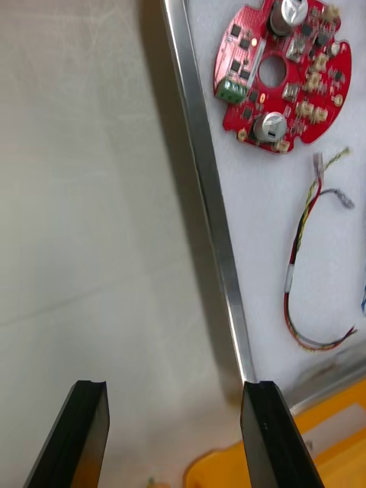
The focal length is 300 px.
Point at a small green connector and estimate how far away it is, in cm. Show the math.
Location: (228, 90)
Edge pixels: (218, 85), (245, 99)
Size in pixels = sqrt((245 - 218)**2 + (99 - 85)**2) = 30 px
Physical size ~ 1.9 cm
Depth = focal length * physical size / size in pixels = 300 * 1.9 / 30 = 19.0 cm
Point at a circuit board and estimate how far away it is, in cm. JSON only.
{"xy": [316, 80], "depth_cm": 19.4}
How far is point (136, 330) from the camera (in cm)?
21.2
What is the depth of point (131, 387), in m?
0.223
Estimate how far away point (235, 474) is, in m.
0.258
